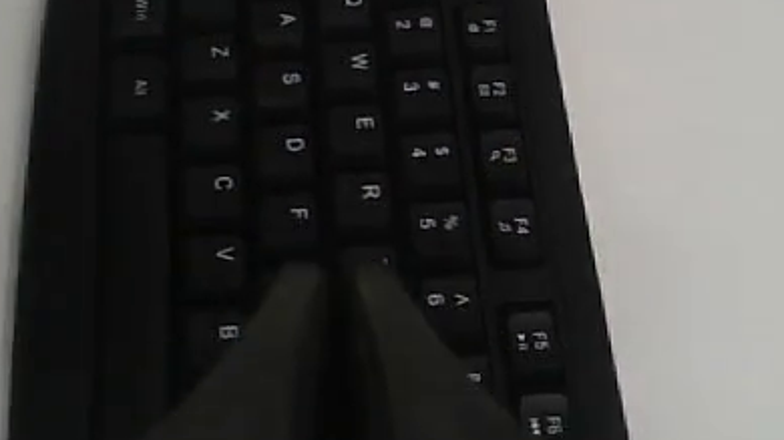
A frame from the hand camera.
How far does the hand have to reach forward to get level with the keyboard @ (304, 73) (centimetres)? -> Around 15.1 cm forward.
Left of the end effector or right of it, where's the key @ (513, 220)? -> Right, as far as I can tell.
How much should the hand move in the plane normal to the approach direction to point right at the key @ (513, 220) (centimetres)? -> Shift 4.8 cm right and 4.0 cm down.
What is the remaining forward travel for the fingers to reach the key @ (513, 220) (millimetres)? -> Approximately 122 mm.
